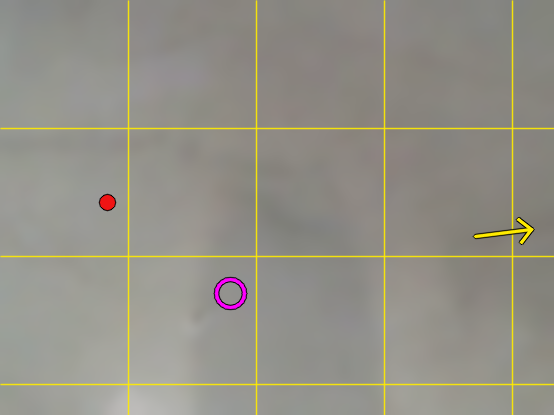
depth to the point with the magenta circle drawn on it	21 cm
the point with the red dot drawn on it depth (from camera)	23 cm
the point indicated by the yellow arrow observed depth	18 cm
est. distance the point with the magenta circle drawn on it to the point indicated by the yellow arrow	8 cm
